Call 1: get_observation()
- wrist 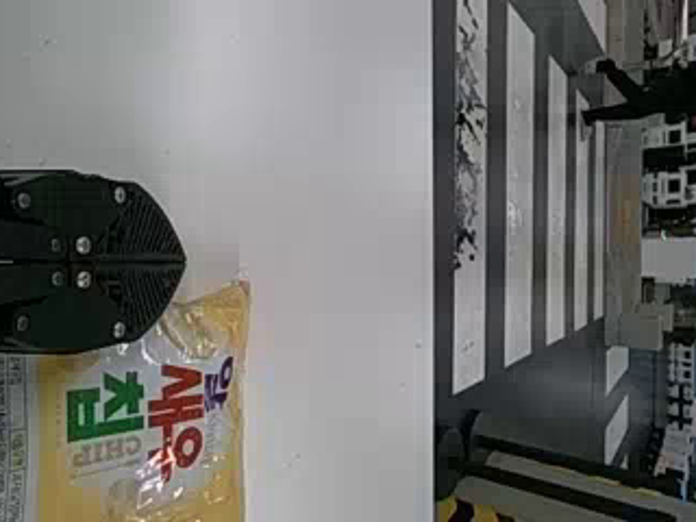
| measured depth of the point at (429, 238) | 0.50 m |
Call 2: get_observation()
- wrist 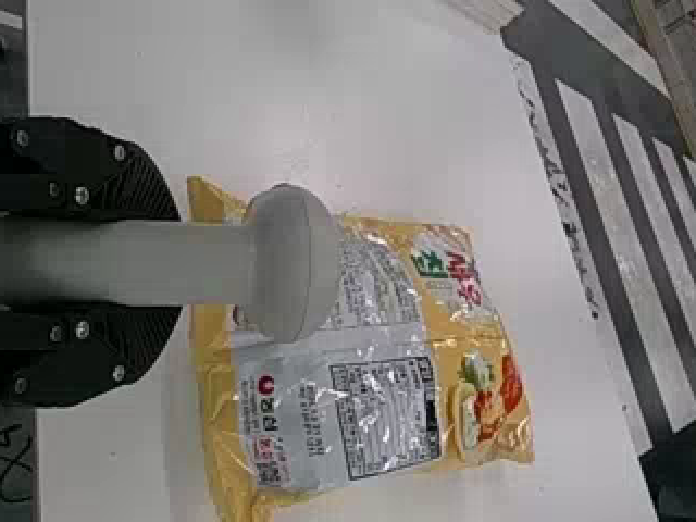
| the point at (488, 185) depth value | 0.53 m |
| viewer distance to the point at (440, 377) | 0.29 m |
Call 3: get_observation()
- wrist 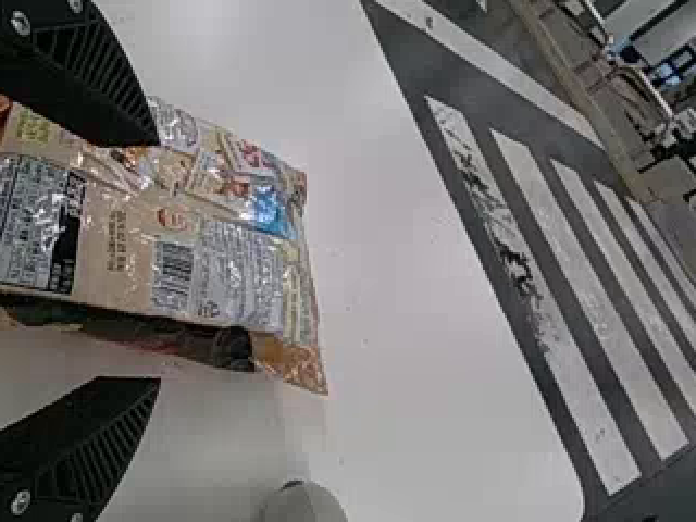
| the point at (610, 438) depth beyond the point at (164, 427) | 2.01 m |
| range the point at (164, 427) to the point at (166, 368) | 0.03 m |
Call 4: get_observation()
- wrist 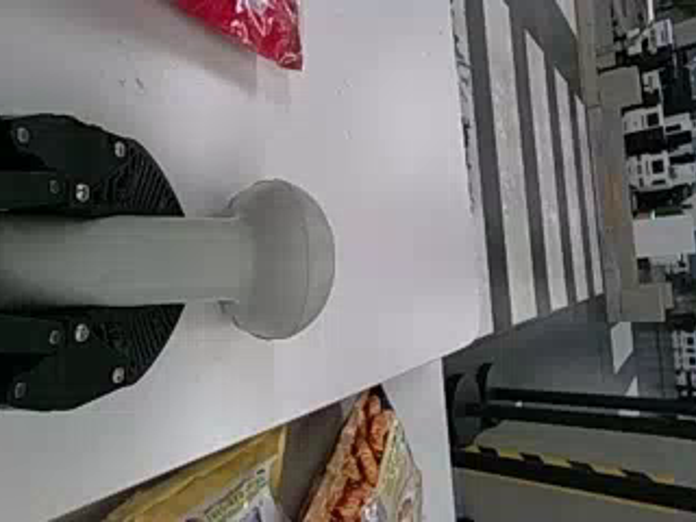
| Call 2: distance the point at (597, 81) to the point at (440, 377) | 4.30 m |
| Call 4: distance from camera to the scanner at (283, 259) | 0.20 m |
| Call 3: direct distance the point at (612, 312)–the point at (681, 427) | 0.76 m |
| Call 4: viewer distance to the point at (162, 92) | 0.22 m |
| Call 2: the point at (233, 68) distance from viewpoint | 0.34 m |
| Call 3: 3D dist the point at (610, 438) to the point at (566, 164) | 2.75 m |
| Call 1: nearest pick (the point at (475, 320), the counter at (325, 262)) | the counter at (325, 262) |
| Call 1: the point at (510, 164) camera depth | 2.98 m |
